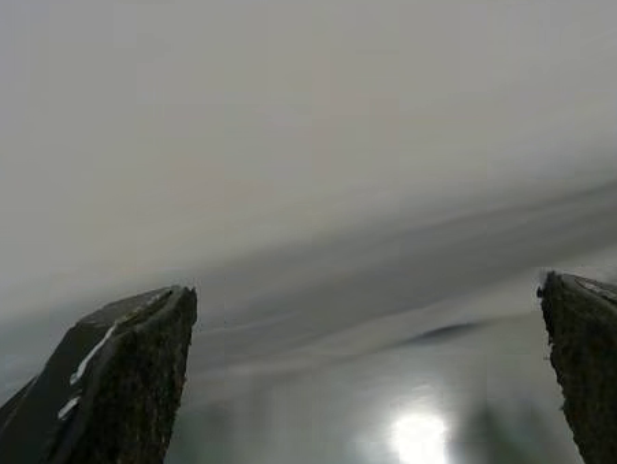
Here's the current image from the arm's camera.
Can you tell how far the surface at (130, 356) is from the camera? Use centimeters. About 7.6cm
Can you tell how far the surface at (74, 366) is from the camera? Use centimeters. About 7.0cm
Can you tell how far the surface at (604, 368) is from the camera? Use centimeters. About 8.2cm
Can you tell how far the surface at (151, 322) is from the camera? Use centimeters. About 8.4cm
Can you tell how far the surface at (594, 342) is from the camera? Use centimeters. About 8.4cm
